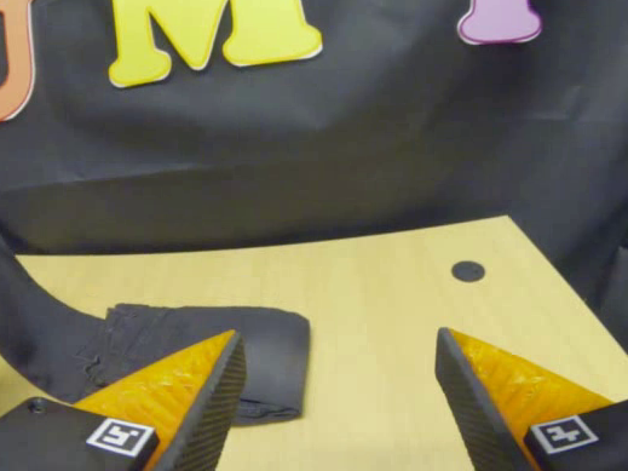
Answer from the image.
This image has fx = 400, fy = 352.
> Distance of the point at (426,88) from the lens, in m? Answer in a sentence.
The range from the camera to the point at (426,88) is 0.547 meters.
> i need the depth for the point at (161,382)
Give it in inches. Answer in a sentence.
The camera is separated from the point at (161,382) by 4.4 inches.
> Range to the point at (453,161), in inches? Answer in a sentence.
The point at (453,161) has a depth from the camera of 25.2 inches.
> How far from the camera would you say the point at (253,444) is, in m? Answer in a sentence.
In camera coordinates, the point at (253,444) has a depth of 0.366 meters.
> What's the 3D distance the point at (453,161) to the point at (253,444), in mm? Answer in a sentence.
The actual distance between the point at (453,161) and the point at (253,444) is close to 579 millimeters.
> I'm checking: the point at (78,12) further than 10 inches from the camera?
yes
